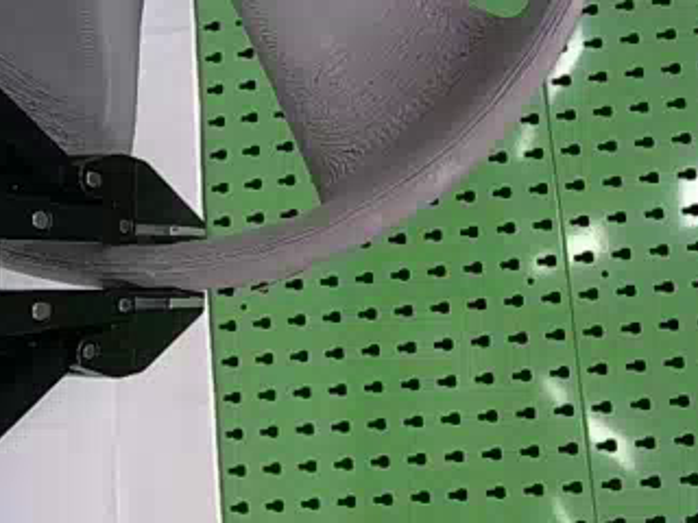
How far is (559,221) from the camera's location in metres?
0.615

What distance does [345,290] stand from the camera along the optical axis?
2.154 ft

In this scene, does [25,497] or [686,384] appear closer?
[686,384]

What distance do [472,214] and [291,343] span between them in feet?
1.006

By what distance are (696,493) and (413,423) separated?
1.217 ft

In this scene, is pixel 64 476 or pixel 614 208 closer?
pixel 614 208

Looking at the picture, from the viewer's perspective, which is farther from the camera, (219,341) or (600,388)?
(219,341)

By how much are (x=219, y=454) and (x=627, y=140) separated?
2.313 ft

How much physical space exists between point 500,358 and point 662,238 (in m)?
0.269

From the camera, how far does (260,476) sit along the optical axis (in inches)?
25.64

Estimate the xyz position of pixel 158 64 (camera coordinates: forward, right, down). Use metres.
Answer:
(0.707, -0.274, -0.286)

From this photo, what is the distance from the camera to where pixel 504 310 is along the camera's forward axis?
617mm

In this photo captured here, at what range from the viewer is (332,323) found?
65.4 cm

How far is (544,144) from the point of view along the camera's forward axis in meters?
0.628

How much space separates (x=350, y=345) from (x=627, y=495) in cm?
40.8

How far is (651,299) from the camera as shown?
58.5 centimetres

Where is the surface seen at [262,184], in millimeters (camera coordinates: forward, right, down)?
(690, -121, -111)

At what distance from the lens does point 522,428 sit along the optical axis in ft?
1.963

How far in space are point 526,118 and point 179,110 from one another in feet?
1.618

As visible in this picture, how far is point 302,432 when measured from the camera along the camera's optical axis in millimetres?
651

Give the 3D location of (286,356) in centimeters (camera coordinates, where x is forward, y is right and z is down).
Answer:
(66.1, -8.4, 13.2)
